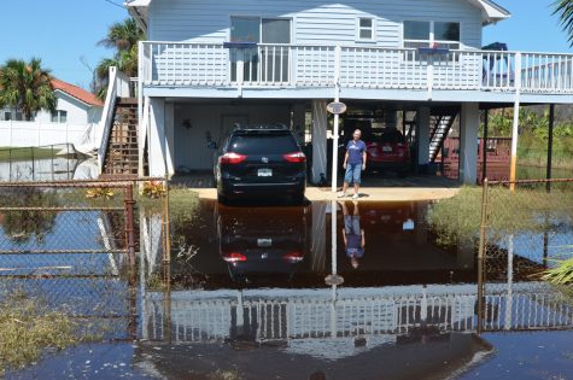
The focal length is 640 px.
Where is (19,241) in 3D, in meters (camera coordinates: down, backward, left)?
(0.84, -10.35, 4.32)

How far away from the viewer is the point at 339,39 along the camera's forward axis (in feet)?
61.4

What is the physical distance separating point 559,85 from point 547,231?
715cm

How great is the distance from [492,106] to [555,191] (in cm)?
440

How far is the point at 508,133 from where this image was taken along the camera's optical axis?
3616 cm

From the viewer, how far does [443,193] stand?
17.3 m

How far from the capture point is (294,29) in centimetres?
1856

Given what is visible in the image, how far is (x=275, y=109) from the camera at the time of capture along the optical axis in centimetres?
2245

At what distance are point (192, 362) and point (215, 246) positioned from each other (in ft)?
15.6

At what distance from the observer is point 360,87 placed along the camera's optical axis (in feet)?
54.2

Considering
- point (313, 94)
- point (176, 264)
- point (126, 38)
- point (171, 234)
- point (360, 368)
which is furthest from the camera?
point (126, 38)

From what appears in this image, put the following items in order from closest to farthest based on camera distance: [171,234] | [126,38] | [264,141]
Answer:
[171,234]
[264,141]
[126,38]

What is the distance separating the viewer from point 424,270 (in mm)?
8490

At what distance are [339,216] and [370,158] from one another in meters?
7.96

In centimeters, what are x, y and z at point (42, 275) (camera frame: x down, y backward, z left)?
(105, -785, 299)

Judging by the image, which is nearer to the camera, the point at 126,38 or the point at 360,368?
the point at 360,368

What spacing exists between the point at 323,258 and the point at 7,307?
436 cm

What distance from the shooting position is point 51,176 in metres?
21.5

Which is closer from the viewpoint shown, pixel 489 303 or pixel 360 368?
pixel 360 368

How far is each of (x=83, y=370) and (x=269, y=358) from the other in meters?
1.48

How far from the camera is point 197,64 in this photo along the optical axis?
16423 millimetres

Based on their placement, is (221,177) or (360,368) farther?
(221,177)

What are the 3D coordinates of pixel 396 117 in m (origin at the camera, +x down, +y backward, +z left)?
(-2.66, -23.33, -4.04)
